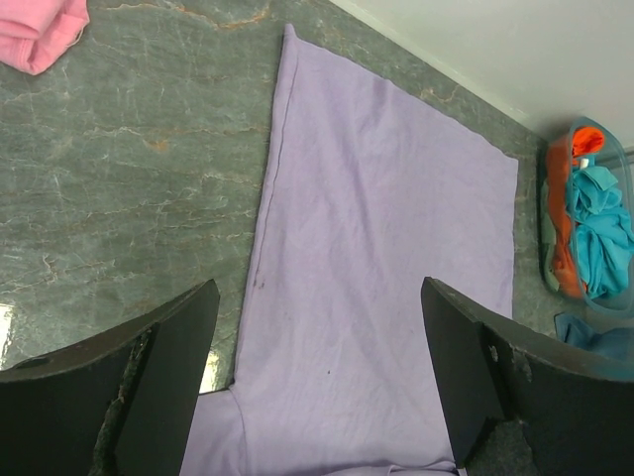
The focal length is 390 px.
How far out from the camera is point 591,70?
0.597 metres

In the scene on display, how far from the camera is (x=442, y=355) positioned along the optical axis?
0.400 ft

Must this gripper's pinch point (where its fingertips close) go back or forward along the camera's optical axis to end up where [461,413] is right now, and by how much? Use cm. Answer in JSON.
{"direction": "back", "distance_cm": 4.3}

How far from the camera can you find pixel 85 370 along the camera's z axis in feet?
0.221

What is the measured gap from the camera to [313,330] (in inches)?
16.88

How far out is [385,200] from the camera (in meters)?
0.513

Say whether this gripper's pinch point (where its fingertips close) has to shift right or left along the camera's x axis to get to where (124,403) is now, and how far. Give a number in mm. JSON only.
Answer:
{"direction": "left", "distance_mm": 39}

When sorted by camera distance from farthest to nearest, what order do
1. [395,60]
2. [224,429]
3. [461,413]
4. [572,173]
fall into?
[572,173]
[395,60]
[224,429]
[461,413]

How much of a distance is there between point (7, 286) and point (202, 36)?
0.293m

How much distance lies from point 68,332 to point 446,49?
0.601m

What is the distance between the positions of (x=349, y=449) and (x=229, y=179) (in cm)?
32.5

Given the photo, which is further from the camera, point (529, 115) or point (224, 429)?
point (529, 115)

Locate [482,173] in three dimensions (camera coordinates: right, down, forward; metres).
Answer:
(0.266, -0.110, 0.641)

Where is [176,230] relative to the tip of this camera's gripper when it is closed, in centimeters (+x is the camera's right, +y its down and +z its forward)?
(-13.5, -2.7, 21.4)

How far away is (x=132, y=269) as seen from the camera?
339mm

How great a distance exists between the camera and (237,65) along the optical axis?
41.9cm

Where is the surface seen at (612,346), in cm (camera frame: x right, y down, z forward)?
(49.8, 18.4, 65.8)

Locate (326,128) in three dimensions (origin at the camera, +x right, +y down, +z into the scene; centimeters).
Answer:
(0.5, -13.5, 47.4)

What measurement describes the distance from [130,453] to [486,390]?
80mm

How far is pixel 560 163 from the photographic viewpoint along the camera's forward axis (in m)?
0.692

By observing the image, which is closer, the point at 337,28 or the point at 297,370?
the point at 297,370

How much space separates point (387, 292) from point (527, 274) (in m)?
0.332

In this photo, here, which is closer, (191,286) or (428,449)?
(191,286)

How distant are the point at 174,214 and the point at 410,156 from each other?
0.336 m

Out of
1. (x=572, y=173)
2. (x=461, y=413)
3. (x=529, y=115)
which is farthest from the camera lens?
(x=529, y=115)

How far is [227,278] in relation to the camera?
0.385 m

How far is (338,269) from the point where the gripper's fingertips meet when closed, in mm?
309
